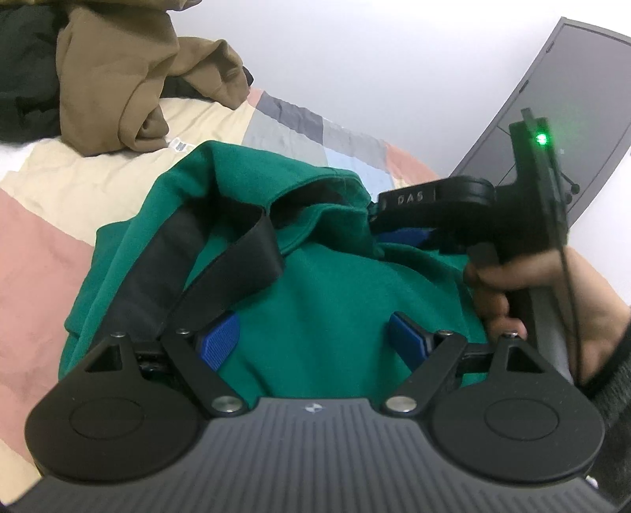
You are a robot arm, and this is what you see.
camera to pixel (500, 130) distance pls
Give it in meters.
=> 1.516 meters
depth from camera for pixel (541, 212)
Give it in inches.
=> 5.8 inches
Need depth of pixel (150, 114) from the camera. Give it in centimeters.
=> 29.6 centimeters
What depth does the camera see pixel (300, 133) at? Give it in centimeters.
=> 57.6 centimeters
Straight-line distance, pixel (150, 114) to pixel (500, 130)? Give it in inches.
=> 77.7 inches
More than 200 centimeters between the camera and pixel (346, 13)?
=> No
